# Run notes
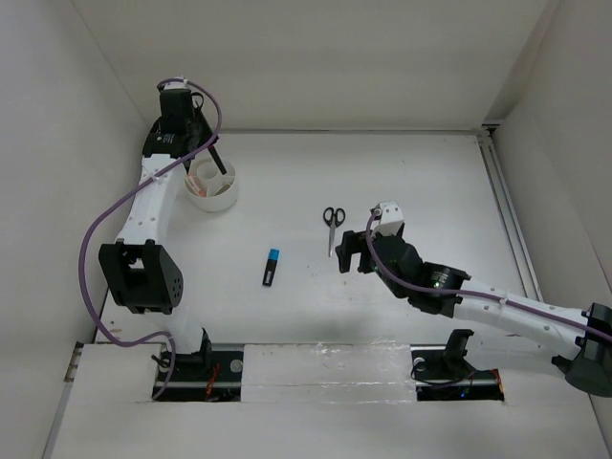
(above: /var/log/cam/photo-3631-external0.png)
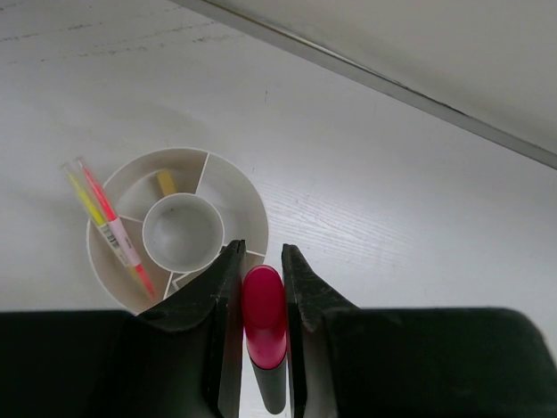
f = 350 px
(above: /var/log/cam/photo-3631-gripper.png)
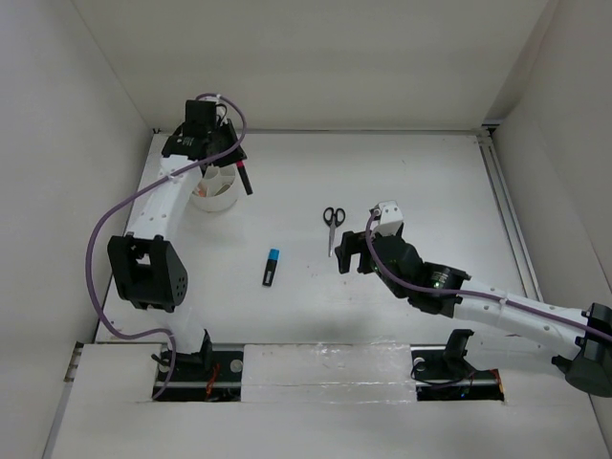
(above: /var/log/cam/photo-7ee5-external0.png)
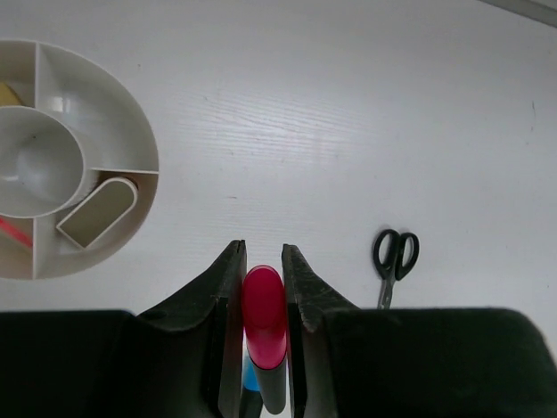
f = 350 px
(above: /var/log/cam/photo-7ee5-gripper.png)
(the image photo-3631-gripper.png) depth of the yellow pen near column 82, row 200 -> roughly 0.260 m
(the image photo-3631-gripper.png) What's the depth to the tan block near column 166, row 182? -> roughly 0.339 m
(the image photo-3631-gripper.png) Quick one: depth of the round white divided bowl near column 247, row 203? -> roughly 0.322 m
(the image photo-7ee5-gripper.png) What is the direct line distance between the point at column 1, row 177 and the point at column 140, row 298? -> roughly 0.151 m
